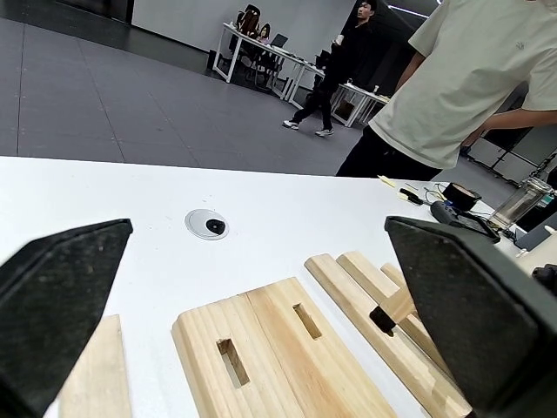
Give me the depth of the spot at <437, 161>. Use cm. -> 106.8 cm
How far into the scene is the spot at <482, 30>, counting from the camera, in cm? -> 86.8 cm
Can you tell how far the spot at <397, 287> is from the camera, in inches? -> 15.2 in
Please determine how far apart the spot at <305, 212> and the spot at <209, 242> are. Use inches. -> 8.8 in
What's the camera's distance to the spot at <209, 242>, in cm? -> 33.3 cm
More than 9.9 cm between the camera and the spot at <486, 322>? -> no
